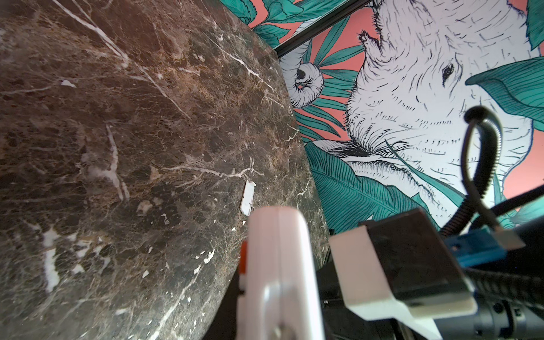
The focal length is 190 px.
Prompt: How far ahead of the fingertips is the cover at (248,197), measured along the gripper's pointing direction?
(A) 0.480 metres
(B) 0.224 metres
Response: (B) 0.224 metres

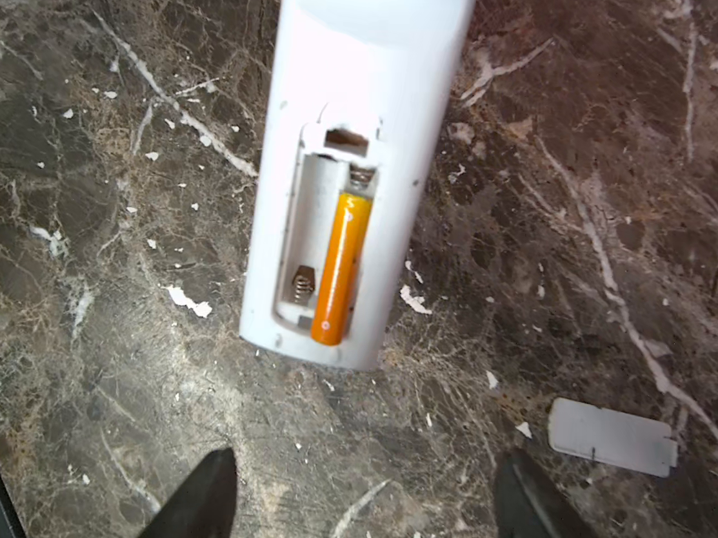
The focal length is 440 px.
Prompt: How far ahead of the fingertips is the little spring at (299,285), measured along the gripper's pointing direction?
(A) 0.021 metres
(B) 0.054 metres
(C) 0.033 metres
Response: (B) 0.054 metres

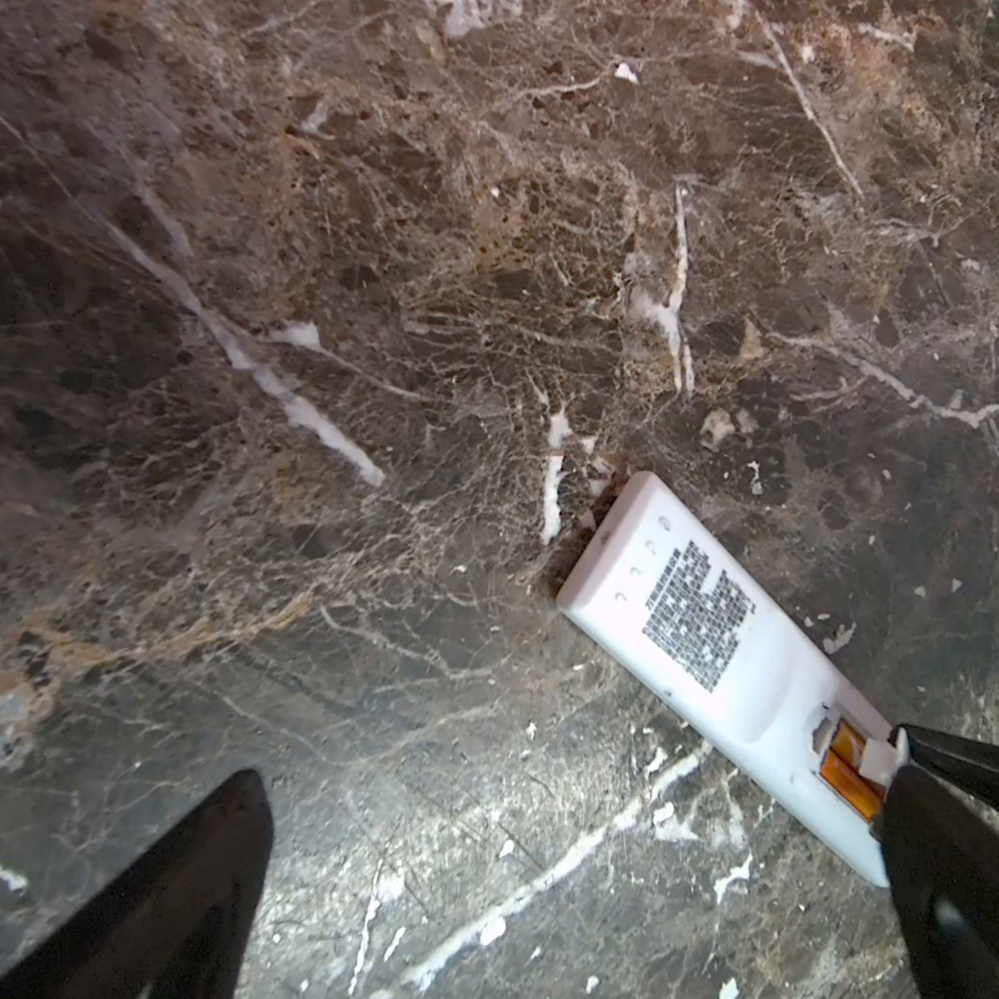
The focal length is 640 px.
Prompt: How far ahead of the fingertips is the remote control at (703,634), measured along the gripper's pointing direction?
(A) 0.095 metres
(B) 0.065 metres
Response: (A) 0.095 metres

